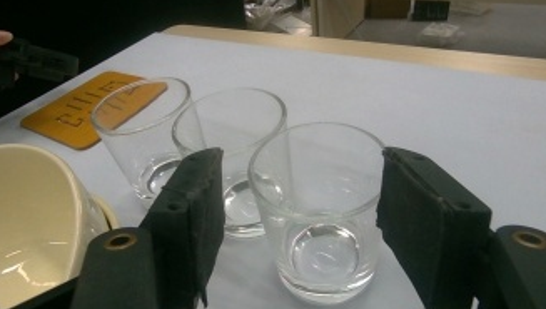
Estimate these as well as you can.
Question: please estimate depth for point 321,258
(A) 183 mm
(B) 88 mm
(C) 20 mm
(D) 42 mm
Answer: (A)

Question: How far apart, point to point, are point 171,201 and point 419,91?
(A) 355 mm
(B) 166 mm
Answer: (A)

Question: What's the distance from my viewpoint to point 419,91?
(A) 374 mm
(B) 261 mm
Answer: (A)

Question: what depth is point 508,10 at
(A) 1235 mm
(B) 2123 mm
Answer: (B)

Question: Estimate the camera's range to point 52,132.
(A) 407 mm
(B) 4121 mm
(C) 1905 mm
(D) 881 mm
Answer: (A)

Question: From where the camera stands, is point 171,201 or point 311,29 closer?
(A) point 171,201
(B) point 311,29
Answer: (A)

